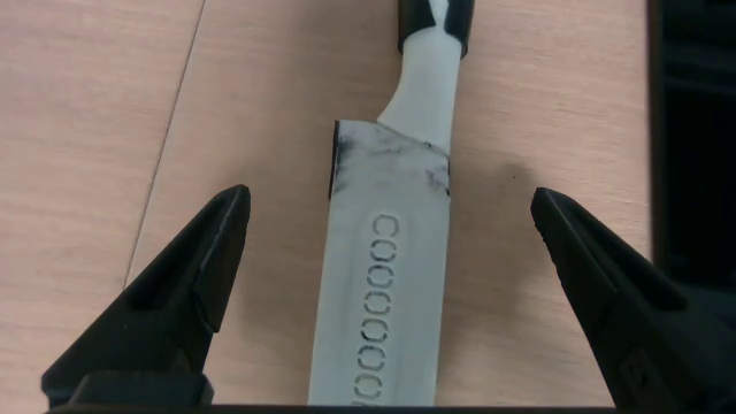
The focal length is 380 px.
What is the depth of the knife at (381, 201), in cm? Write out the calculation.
Actual span ≈ 4.1 cm
Endpoints: (329, 196), (450, 208)
Span in the image = √((450 - 329)² + (208 - 196)²) = 122 px
Distance = focal length · actual span / span in the image = 380 · 4.1 / 122 = 12.8 cm
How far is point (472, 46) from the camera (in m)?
0.159
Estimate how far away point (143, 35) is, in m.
0.162
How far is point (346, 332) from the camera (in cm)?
11.7
